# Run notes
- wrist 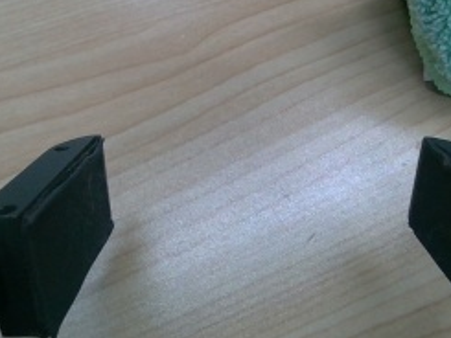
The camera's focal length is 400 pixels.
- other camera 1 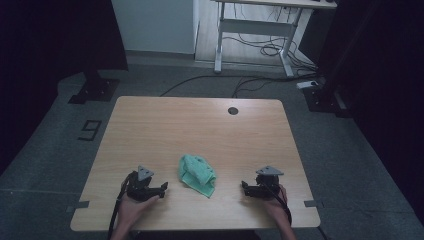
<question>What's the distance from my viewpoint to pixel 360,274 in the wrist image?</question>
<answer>About 11.0 cm.</answer>
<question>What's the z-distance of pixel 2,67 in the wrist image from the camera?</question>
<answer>About 14.0 cm.</answer>
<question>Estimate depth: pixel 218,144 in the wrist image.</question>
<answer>About 12.8 cm.</answer>
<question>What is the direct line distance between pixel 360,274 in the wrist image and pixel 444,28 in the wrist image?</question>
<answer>About 7.8 cm.</answer>
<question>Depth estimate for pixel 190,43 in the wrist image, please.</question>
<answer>About 14.7 cm.</answer>
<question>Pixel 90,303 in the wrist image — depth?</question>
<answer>About 10.5 cm.</answer>
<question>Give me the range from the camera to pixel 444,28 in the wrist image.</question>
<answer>About 11.8 cm.</answer>
